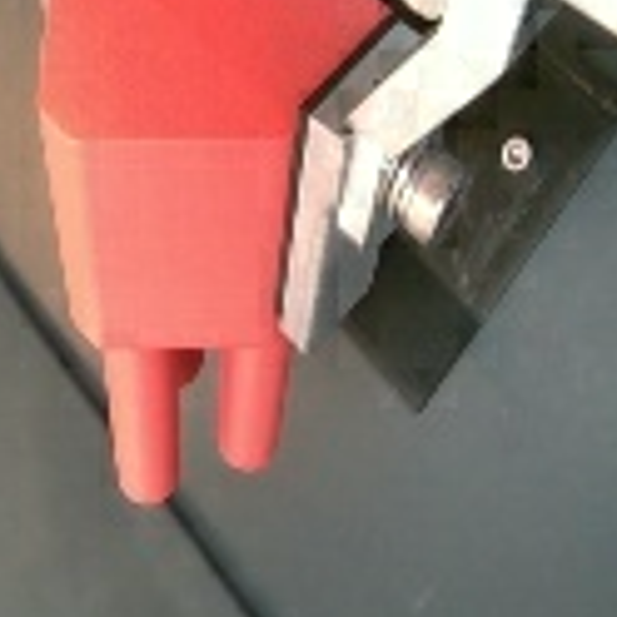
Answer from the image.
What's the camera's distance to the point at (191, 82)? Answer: 109 millimetres.
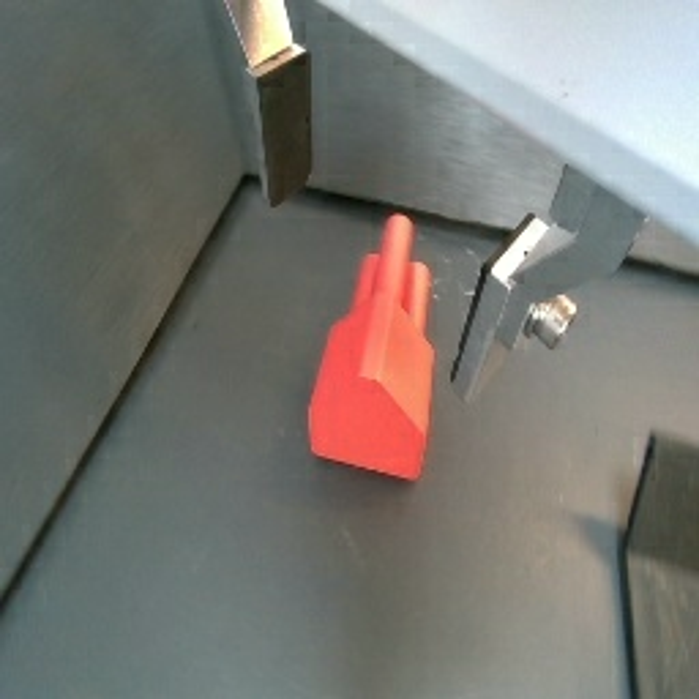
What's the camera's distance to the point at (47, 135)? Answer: 218 millimetres.
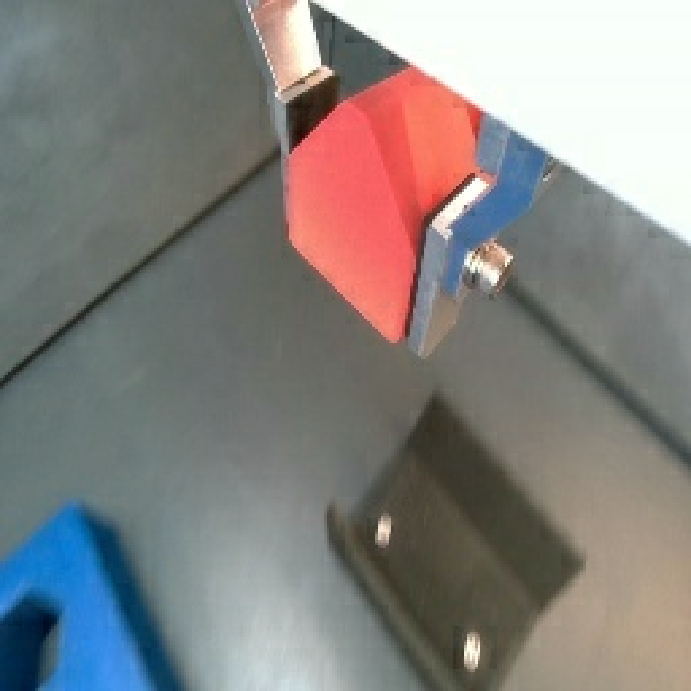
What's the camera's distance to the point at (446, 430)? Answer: 291 millimetres.
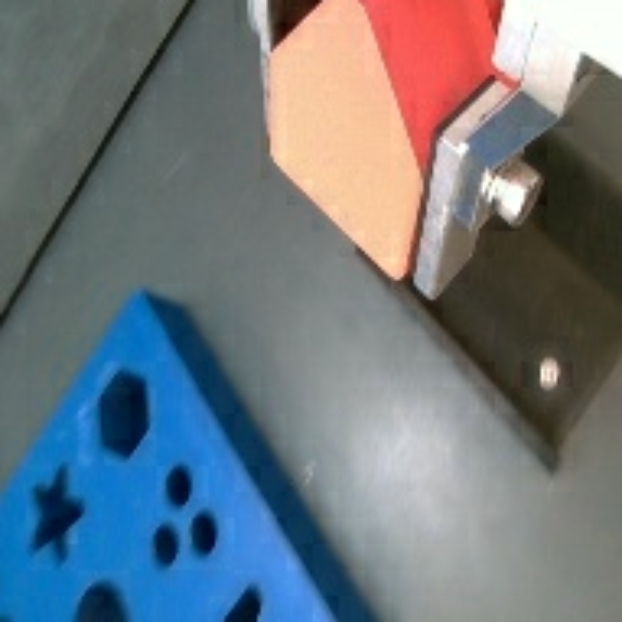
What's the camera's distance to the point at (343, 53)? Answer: 120 millimetres.
